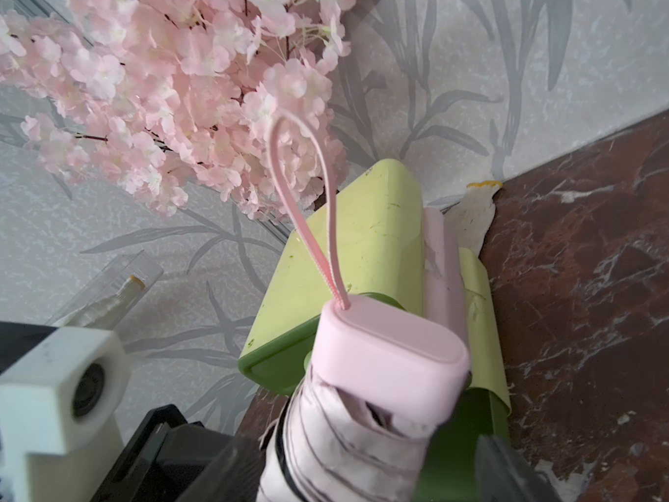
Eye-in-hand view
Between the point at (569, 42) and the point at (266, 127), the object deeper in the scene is the point at (569, 42).
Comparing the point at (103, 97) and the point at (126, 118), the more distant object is the point at (126, 118).
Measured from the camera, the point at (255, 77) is 37 cm away.
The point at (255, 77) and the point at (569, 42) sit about 43 cm from each other.
